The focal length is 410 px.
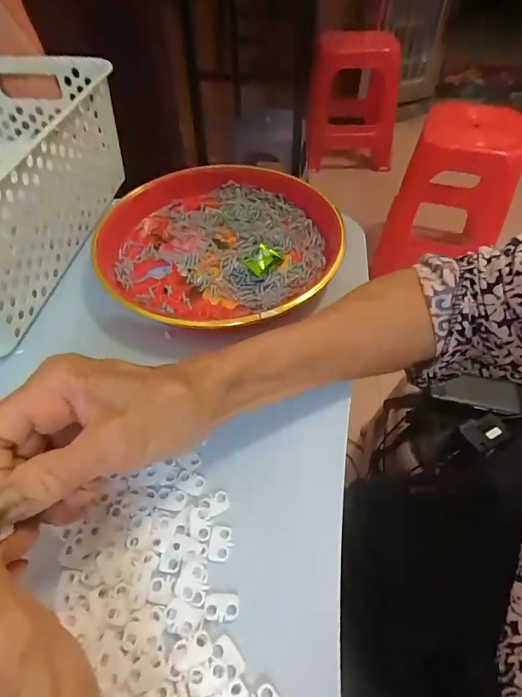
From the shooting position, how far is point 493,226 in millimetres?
1735

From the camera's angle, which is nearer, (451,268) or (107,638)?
(107,638)

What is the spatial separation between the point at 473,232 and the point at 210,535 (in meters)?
1.89

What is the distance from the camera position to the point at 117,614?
0.21m

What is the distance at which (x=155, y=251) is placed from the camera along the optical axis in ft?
1.28

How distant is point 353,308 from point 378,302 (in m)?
0.02

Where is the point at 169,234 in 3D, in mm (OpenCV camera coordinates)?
(-91, -114, 408)

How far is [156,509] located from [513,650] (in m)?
0.25

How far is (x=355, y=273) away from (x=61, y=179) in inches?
11.71

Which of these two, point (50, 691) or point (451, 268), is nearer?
point (50, 691)

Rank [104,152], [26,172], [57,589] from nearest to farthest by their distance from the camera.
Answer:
[57,589]
[26,172]
[104,152]

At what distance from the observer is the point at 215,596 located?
0.706 ft

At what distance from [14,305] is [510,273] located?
359 mm

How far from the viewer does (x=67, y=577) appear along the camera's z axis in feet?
0.72

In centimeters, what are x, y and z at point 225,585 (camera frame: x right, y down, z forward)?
(-1.9, 12.7, 21.9)

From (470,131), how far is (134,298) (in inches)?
47.66

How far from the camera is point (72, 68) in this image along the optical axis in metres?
0.41

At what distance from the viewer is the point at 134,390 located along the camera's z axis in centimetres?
19.7

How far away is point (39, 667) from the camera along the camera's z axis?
0.422ft

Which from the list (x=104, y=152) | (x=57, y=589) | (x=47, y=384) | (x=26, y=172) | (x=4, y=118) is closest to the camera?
(x=47, y=384)

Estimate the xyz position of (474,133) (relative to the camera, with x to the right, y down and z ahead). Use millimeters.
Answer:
(599, -604, 1146)

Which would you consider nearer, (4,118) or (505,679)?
(505,679)

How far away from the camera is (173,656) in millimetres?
197
